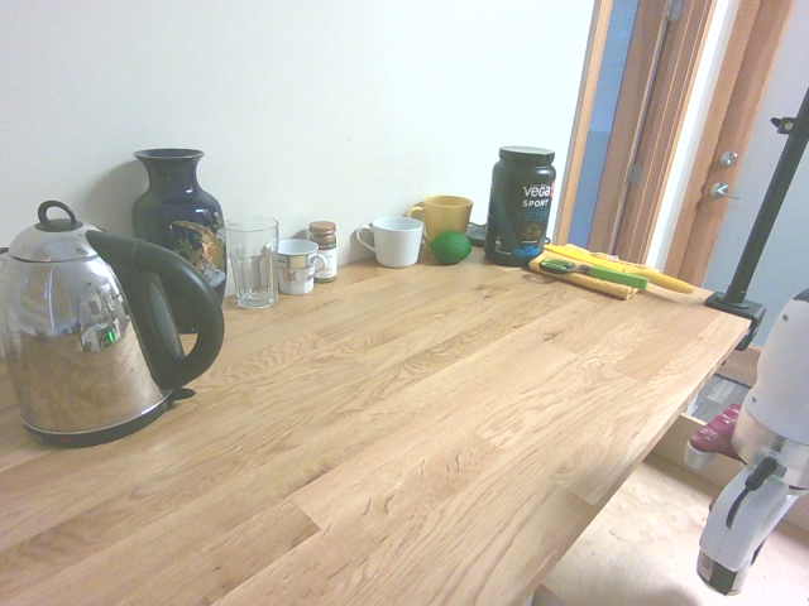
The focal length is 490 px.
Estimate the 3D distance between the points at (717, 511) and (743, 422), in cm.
8.8
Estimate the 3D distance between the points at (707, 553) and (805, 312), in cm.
23.4
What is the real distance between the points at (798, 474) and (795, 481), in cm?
0.9
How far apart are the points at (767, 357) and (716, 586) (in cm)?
28.0
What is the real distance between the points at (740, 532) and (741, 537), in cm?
0.4
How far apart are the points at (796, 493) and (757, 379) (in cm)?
11.1
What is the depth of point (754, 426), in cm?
45.4
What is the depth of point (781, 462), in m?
0.438
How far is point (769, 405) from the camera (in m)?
0.441
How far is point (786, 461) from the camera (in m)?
0.435
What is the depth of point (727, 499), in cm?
44.0
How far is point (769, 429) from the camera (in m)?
0.440
